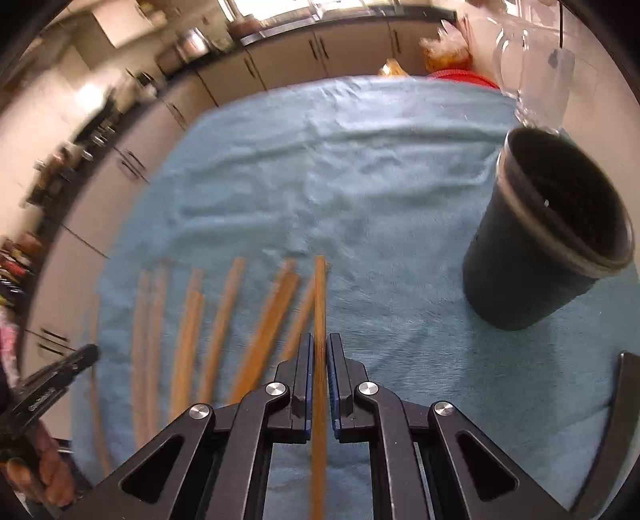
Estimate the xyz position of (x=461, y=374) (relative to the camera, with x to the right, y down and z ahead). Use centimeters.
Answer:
(8.8, 5.8, 12.0)

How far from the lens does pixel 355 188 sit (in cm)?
20.0

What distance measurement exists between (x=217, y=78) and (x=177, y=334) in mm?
1529

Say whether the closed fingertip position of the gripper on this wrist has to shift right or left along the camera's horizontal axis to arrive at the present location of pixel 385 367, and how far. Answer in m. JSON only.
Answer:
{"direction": "right", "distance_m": 0.040}

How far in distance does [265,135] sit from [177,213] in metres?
0.152

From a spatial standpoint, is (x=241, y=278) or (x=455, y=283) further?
(x=241, y=278)

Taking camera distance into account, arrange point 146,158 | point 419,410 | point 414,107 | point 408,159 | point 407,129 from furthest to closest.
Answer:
point 146,158
point 414,107
point 407,129
point 408,159
point 419,410

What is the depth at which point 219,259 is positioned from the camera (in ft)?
0.670

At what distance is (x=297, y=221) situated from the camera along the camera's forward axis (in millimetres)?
200

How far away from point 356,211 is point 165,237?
0.695 feet

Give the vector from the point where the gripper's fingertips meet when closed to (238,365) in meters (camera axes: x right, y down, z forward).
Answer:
(-0.055, 0.025, 0.028)

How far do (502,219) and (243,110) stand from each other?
444mm

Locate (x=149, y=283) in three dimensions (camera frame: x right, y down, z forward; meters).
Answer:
(-0.176, 0.007, 0.218)

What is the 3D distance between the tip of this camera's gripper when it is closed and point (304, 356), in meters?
0.029

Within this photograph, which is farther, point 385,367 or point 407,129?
point 407,129

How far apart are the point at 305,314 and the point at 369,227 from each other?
0.264 ft

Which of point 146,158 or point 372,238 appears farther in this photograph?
point 146,158

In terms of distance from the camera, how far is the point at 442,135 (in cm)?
20.7

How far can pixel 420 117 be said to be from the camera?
0.753ft

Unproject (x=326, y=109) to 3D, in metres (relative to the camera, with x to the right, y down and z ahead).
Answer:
(0.015, -0.228, 0.280)

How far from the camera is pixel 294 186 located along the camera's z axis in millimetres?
220

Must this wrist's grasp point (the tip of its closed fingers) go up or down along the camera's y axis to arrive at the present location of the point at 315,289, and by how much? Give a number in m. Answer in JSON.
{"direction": "up", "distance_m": 0.028}

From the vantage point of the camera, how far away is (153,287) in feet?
0.704

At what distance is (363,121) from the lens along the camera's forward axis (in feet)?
0.809

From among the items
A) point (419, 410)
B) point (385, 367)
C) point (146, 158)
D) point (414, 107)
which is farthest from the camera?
point (146, 158)

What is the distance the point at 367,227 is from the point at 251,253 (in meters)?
0.095

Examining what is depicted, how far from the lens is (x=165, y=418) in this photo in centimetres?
15.0
